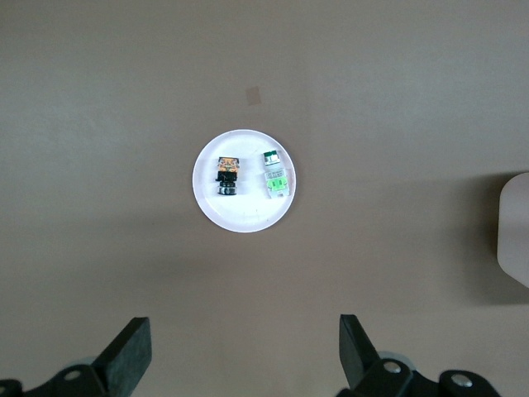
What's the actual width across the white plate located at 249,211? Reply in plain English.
For the white plate located at 249,211, the width is 18.6 centimeters.

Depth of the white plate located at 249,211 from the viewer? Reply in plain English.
Measured from the camera, the white plate located at 249,211 is 59.8 centimeters away.

